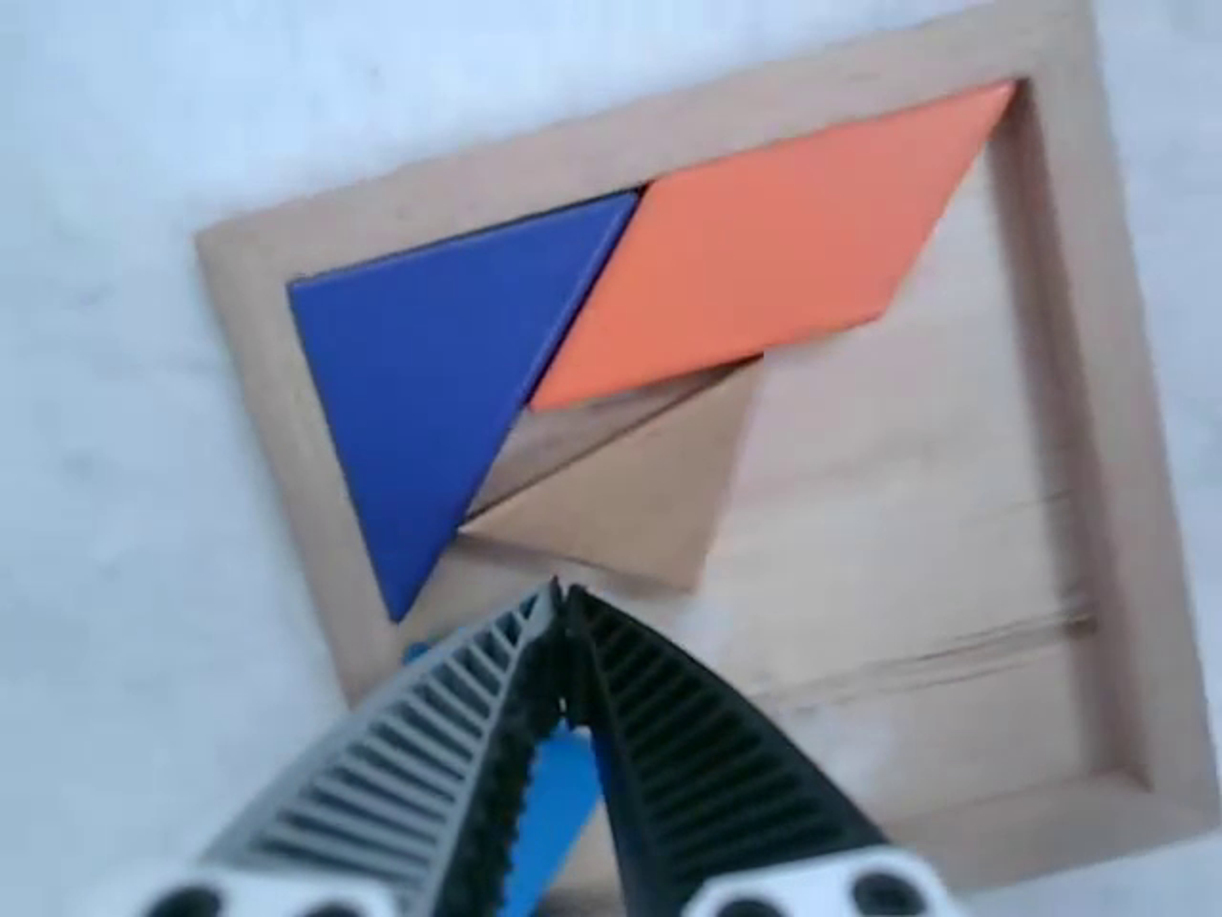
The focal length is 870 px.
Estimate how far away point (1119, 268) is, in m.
0.119
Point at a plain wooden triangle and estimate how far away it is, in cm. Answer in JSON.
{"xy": [621, 497], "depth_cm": 12.5}
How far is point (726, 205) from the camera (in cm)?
11.6
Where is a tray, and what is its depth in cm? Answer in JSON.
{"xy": [1070, 383], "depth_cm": 12.4}
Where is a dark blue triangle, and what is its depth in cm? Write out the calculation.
Location: (438, 375)
Edges: (295, 282), (519, 408)
Size in pixels = √((519 - 295)² + (408 - 282)²) = 257 px
True size ≈ 3.5 cm
Distance from the camera = focal length × true size / size in pixels = 870 × 3.5 / 257 = 11.8 cm
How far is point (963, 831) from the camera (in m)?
0.139
